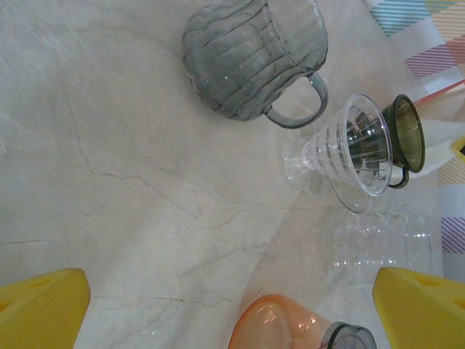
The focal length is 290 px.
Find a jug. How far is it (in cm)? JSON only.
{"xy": [248, 49], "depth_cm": 21.1}
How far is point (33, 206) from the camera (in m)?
0.171
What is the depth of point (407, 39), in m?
0.605
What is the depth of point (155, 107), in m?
0.233
